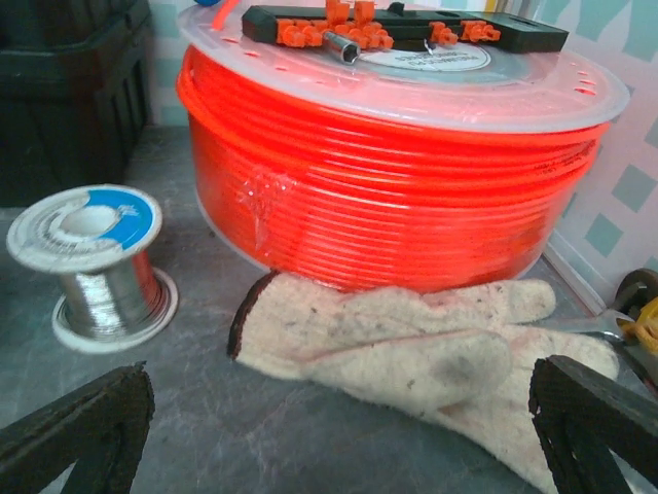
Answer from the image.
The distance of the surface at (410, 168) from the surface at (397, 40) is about 146 mm.
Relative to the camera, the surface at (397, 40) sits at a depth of 290 mm.
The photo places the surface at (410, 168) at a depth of 197 mm.
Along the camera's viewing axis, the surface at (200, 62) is 235 mm out.
